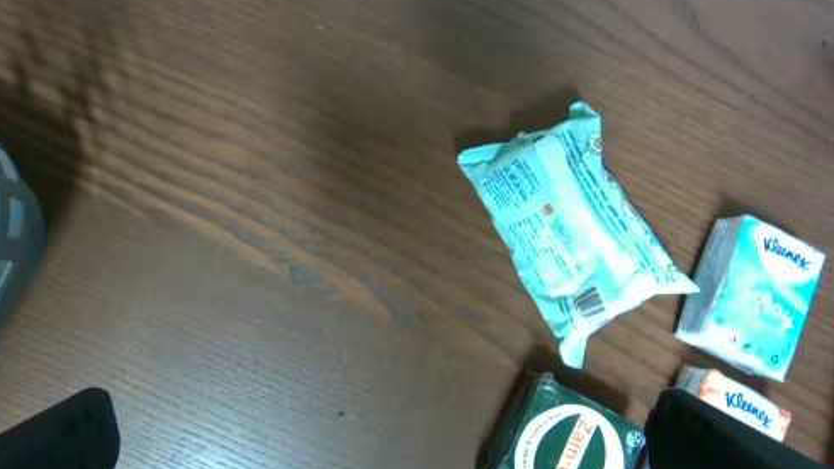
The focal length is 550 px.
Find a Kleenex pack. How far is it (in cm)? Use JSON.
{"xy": [760, 267], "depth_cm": 28.6}
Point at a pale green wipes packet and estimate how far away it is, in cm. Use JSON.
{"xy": [595, 265], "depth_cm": 27.2}
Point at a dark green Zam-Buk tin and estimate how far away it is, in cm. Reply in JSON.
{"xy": [564, 447], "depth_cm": 26.9}
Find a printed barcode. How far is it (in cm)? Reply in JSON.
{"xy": [586, 301], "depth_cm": 27.3}
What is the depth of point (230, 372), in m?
0.283
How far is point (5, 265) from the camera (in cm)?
23.4
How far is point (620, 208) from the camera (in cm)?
27.3
